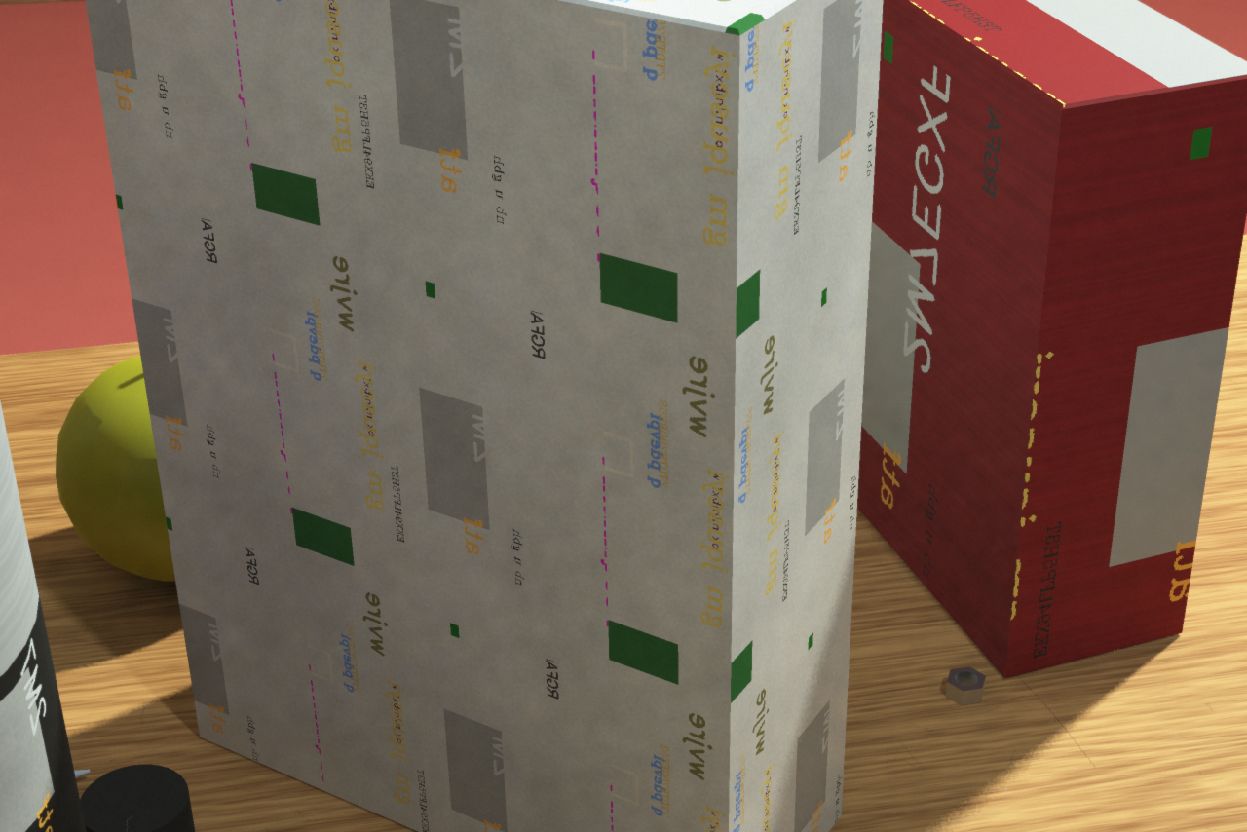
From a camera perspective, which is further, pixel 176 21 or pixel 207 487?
pixel 207 487

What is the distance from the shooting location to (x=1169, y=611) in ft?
1.859

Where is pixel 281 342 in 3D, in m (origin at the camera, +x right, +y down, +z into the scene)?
(-0.076, -0.016, 0.453)

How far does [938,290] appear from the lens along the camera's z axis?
1.802 feet

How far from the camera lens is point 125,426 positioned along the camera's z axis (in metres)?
0.567

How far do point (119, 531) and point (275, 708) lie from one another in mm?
87

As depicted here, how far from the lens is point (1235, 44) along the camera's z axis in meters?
2.959

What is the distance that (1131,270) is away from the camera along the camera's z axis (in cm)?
50.2

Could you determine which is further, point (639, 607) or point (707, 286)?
point (639, 607)

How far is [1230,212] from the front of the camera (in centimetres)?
50.5

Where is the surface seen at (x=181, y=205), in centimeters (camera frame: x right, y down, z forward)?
(-9.7, -4.7, 45.0)

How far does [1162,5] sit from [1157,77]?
2765mm

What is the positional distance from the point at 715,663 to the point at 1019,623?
0.150 m

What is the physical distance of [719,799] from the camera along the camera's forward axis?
0.444m

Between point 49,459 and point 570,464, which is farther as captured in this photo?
point 49,459

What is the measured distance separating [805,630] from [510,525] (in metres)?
0.071

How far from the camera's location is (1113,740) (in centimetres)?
53.4

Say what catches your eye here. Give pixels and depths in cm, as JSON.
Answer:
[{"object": "nut", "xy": [965, 686], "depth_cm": 54.7}]
